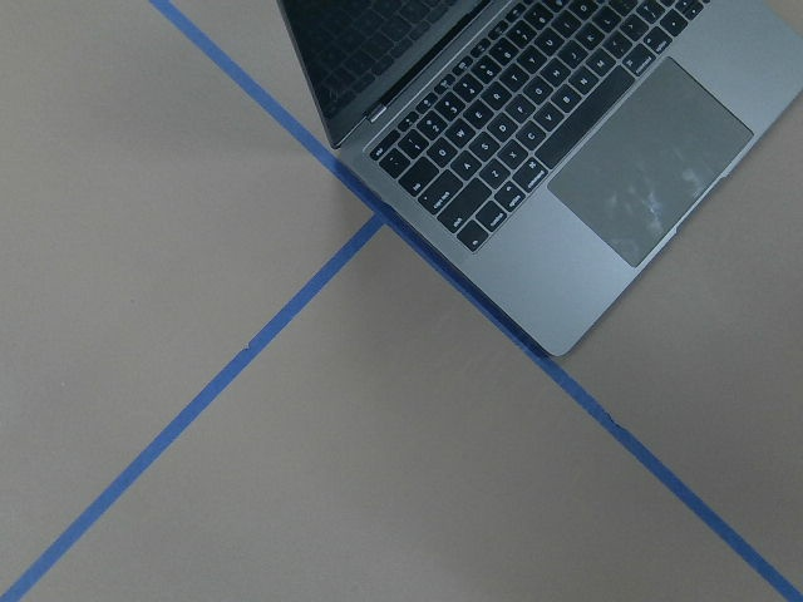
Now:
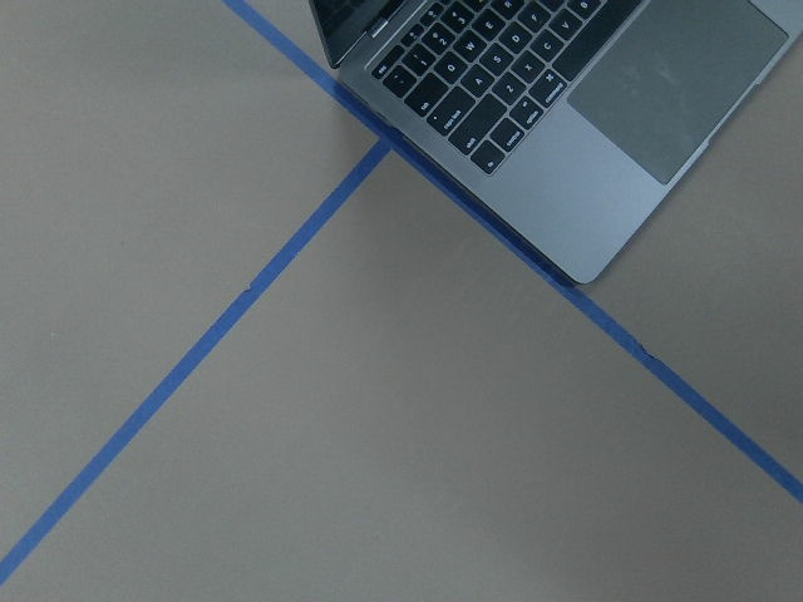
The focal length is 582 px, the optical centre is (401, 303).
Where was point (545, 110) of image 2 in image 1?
[527, 195]
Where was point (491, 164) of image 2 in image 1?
[475, 243]
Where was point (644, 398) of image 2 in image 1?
[610, 464]
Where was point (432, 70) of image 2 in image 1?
[424, 154]
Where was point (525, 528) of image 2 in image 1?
[494, 584]
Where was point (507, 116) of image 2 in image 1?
[492, 198]
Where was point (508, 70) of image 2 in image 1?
[495, 157]
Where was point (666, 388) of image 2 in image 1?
[631, 456]
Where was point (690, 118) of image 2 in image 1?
[661, 206]
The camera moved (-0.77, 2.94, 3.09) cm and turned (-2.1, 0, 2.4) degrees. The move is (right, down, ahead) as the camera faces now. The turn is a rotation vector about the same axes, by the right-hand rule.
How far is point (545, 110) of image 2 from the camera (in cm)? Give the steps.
Same point in image 1: (527, 195)
Lens distortion: small
Without the rotation = (527, 195) rotated by (2.1, 0, -2.4) degrees = (523, 168)
Disparity in y = 168 - 110 = 58 px
Pixels from centre = 168 - 303 = -135 px
Depth = (focal length * move down - pixels from centre * move ahead) / disparity = (582 * 2.94 - (-135) * 3.09) / 58 = (1711.08 - (-417.15)) / 58 = 2128.23 / 58 = 36.7 cm
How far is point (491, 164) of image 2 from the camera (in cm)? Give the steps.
Same point in image 1: (475, 243)
Lens distortion: small
Without the rotation = (475, 243) rotated by (2.1, 0, -2.4) degrees = (472, 218)
Disparity in y = 218 - 164 = 54 px
Pixels from centre = 218 - 303 = -85 px
Depth = (focal length * move down - pixels from centre * move ahead) / disparity = (582 * 2.94 - (-85) * 3.09) / 54 = (1711.08 - (-262.65)) / 54 = 1973.73 / 54 = 36.6 cm
